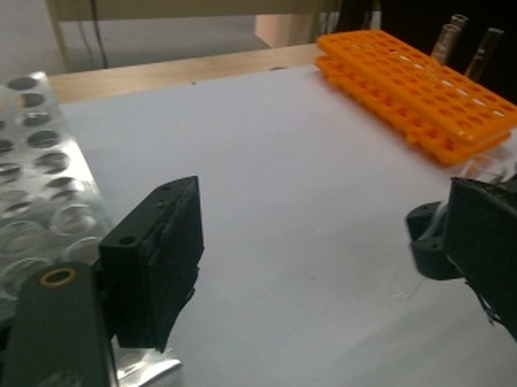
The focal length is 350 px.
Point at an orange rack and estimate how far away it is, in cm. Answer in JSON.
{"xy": [453, 118], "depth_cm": 35.3}
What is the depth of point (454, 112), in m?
0.365
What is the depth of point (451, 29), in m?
0.357
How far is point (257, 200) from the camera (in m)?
0.298
